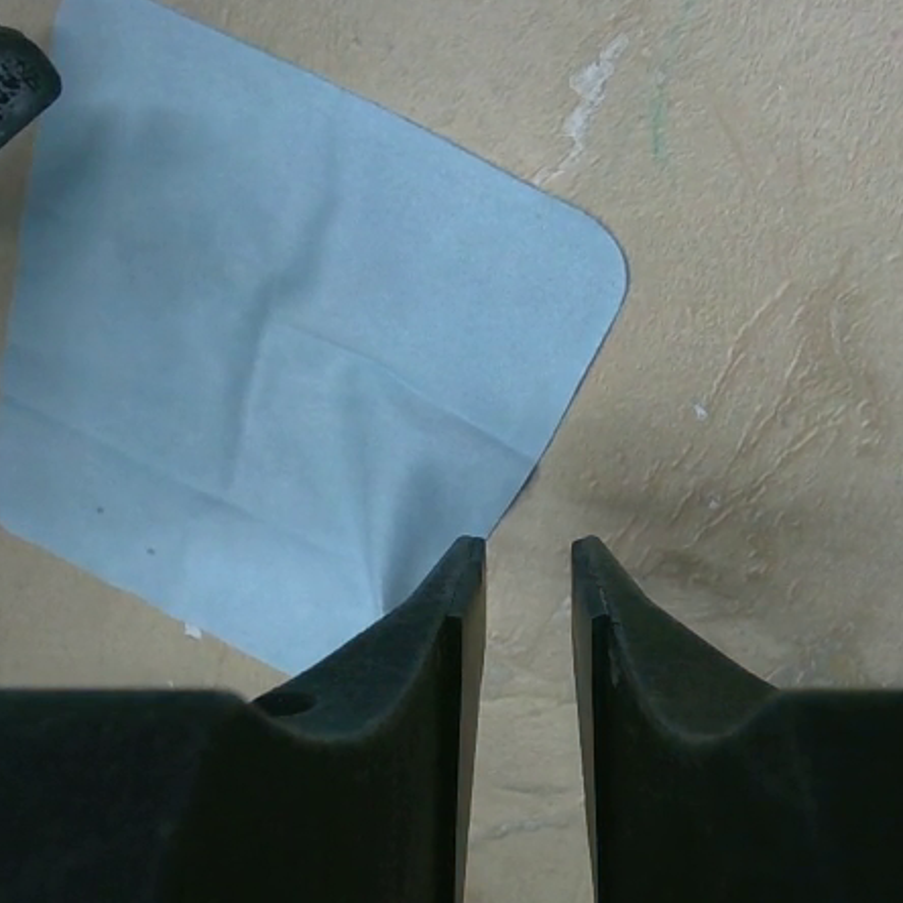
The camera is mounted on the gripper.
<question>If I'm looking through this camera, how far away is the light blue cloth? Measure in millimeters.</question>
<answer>It's 176 mm away.</answer>
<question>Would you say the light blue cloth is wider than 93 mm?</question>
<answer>yes</answer>
